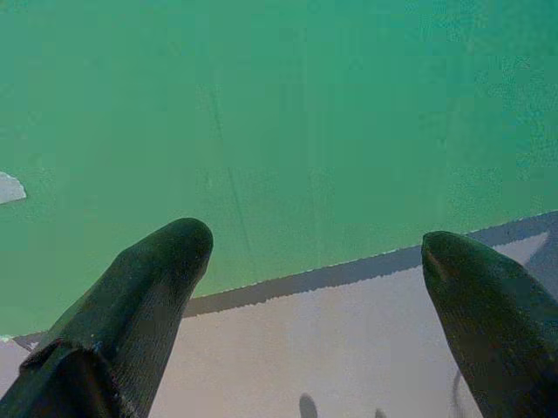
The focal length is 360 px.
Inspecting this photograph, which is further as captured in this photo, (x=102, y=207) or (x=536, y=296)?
(x=102, y=207)

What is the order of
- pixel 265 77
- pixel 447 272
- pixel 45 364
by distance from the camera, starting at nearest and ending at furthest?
pixel 45 364 < pixel 447 272 < pixel 265 77

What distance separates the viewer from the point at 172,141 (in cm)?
16.9

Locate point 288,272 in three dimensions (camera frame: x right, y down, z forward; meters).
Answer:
(0.004, 0.045, 0.249)

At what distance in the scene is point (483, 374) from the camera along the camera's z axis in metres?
0.07

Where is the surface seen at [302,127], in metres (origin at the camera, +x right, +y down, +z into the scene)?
(0.010, -0.041, 0.179)

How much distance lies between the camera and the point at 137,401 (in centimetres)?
6.6

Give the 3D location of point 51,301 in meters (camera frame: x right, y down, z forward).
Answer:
(-0.144, 0.058, 0.221)

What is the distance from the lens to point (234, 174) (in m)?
0.19

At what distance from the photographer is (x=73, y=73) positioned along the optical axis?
0.14 m

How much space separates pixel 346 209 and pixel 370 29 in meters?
0.10

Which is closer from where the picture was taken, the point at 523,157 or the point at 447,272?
the point at 447,272

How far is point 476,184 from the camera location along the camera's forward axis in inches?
9.10

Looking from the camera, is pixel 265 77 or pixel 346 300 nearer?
pixel 265 77

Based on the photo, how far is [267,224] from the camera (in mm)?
214

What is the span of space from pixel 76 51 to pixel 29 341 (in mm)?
210

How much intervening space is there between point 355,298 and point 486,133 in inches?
6.21

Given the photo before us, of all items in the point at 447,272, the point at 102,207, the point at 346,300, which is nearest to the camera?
the point at 447,272

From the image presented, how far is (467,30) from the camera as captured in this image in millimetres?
165

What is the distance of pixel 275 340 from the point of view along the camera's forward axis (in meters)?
0.30

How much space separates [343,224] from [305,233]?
2.5 centimetres

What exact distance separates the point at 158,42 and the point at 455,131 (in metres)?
0.16

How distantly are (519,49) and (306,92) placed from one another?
0.11 meters
